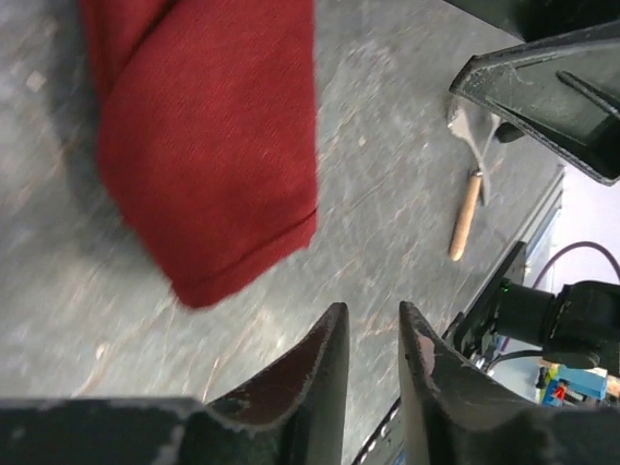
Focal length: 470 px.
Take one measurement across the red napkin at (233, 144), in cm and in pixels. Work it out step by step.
Actual size: about 7.9 cm
Opposite edges: (98, 149), (314, 142)
Apparent size = sqrt((314 - 98)^2 + (149 - 142)^2) = 216 px
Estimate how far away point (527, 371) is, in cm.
84.5
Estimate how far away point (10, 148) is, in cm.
13.1
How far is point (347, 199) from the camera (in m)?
0.273
